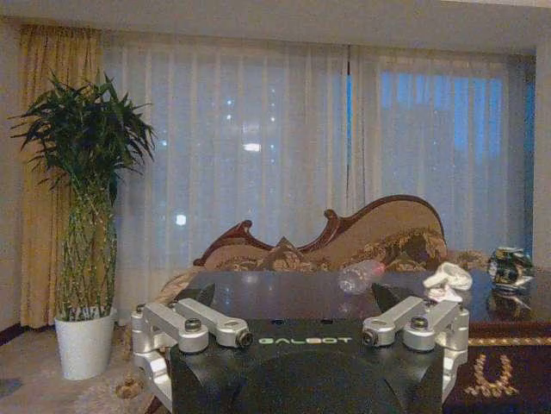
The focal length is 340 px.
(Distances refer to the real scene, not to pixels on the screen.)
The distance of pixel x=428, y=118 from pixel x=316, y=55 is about 1.2 metres.
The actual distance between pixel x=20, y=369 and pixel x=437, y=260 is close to 2.6 metres.
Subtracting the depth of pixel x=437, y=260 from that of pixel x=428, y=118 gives 1.0 metres.
